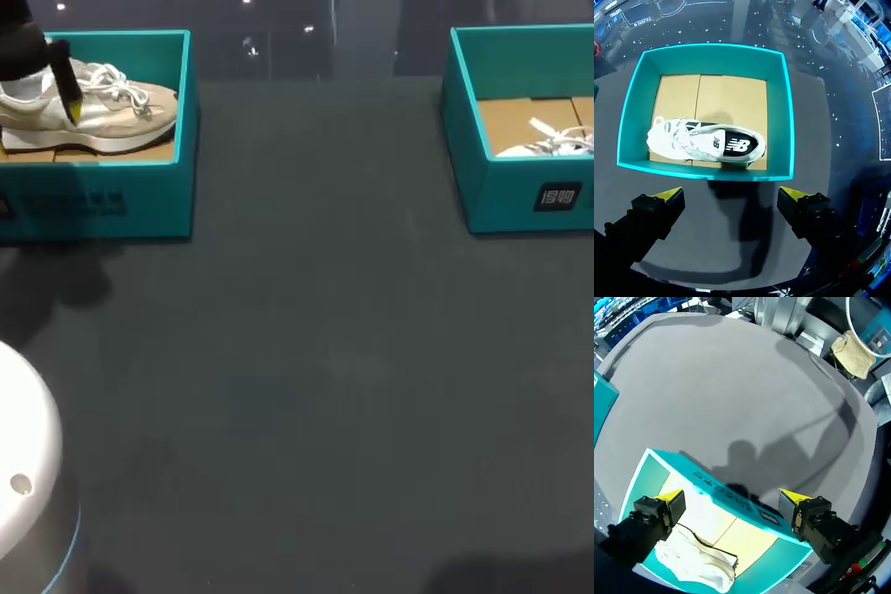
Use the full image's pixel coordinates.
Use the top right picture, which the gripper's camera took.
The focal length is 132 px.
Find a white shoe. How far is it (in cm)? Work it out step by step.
Pixel: (706, 141)
Opposite edges: (705, 160), (708, 123)
Apparent size = sqrt((708 - 705)**2 + (160 - 123)**2) = 37 px
Real size ~ 7.8 cm
Depth = focal length * real size / apparent size = 132 * 7.8 / 37 = 27.8 cm
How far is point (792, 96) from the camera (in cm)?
40.0
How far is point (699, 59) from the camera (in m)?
0.297
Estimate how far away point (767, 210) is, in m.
0.354
